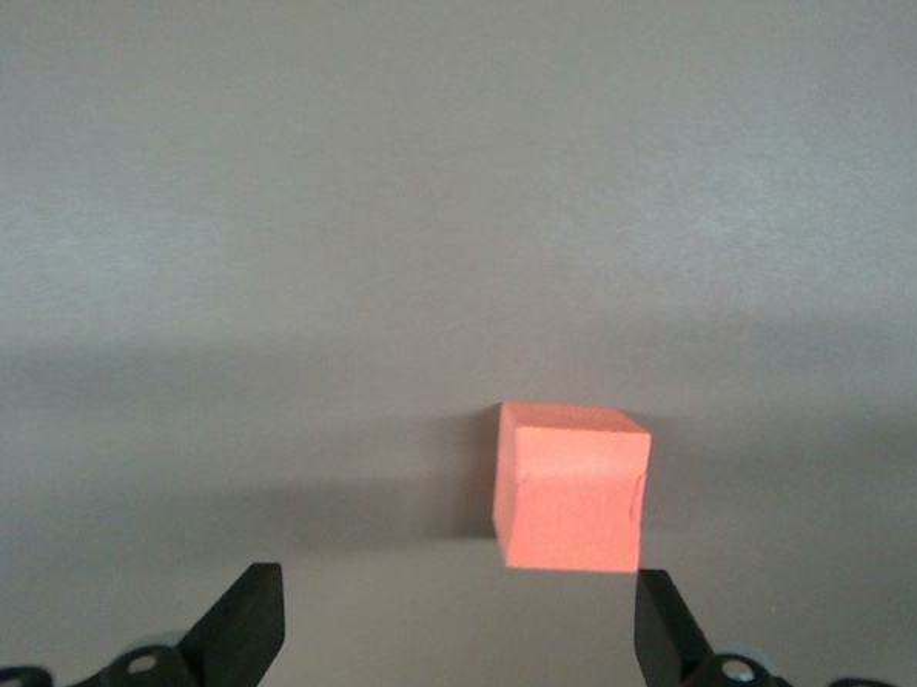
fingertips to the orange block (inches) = 3.8
